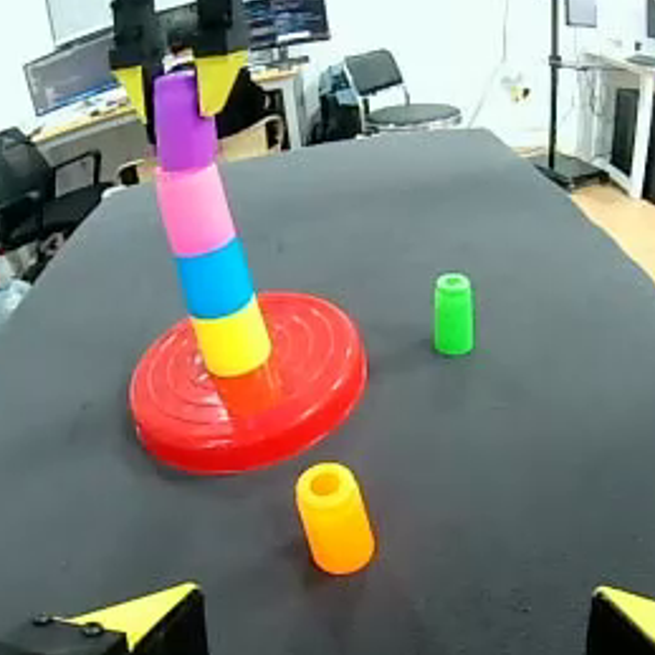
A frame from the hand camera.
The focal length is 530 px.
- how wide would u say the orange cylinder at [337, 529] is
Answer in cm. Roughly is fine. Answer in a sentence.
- The physical width of the orange cylinder at [337, 529] comes out to 3 centimetres.
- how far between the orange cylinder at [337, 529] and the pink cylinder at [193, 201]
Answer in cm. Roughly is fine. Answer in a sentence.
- Measured point to point, the orange cylinder at [337, 529] and the pink cylinder at [193, 201] are 19 centimetres apart.
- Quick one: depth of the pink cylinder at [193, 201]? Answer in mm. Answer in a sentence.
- The pink cylinder at [193, 201] is at a depth of 269 millimetres.
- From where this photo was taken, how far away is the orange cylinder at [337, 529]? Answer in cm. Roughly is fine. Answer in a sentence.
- The camera is separated from the orange cylinder at [337, 529] by 24 centimetres.
